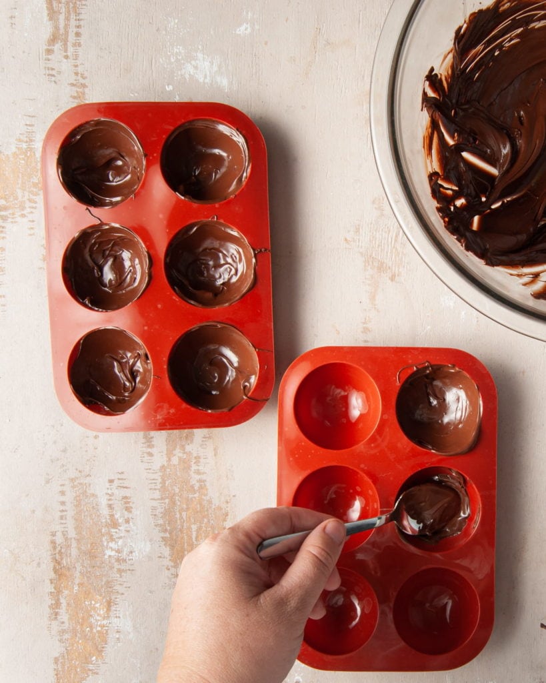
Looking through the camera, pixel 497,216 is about 22.0 inches away.
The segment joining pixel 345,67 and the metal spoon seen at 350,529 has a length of 13.3 inches.
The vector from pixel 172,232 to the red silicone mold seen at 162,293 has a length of 1.8 inches.
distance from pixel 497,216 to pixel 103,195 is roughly 11.2 inches
